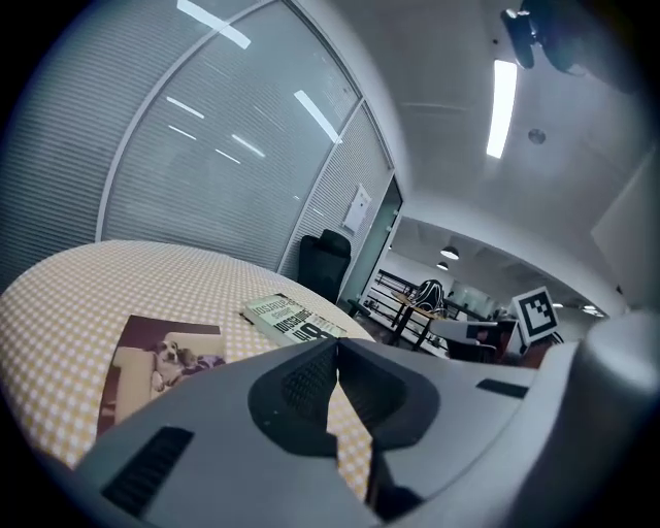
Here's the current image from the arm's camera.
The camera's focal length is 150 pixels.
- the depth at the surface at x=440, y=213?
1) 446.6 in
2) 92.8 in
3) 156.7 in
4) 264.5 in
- 2)
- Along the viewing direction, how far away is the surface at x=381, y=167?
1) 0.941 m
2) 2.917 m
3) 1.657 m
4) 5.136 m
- 3)
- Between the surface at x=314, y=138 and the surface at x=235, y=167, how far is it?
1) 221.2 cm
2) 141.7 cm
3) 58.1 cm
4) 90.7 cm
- 3)
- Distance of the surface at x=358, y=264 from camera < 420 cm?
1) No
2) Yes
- 2)
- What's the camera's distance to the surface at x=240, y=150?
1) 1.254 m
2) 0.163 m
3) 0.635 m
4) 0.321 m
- 3)
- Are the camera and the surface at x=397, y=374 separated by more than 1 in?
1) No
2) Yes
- 2)
